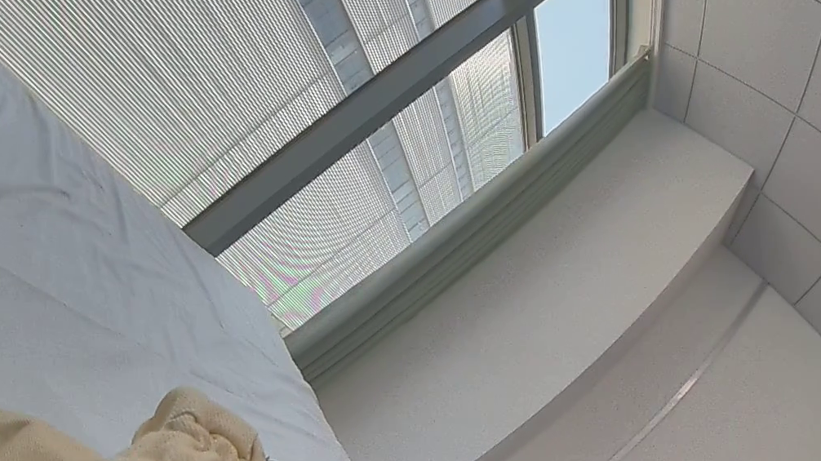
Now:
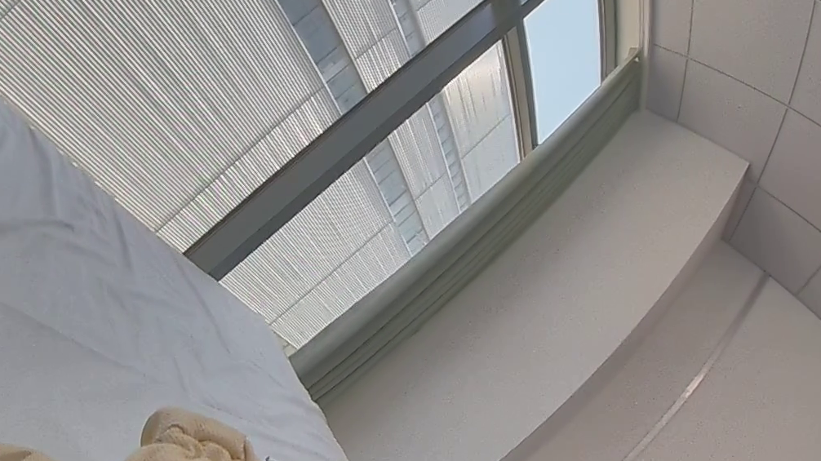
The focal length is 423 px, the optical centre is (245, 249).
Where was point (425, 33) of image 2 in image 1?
[435, 20]
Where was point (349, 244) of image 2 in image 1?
[349, 228]
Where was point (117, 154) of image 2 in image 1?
[119, 128]
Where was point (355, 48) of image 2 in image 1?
[364, 32]
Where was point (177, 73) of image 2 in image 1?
[182, 48]
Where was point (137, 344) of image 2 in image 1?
[129, 314]
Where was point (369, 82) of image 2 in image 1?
[376, 66]
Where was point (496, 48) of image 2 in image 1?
[505, 37]
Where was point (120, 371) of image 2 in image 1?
[110, 338]
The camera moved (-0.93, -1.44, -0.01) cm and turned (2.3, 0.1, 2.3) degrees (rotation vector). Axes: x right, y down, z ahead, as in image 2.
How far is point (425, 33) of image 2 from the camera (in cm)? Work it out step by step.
Match in image 1: (435, 20)
Lens distortion: too large to triangulate
Estimated depth ≈ 144.9 cm
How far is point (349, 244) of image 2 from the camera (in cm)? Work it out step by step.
Match in image 1: (349, 228)
Lens distortion: small
With the camera's turn undone = (349, 228) rotated by (-2.3, -0.1, -2.3) degrees = (347, 241)
Parallax in y = 241 − 244 = -3 px, too small to triangulate
Estimated depth ≈ 177.2 cm
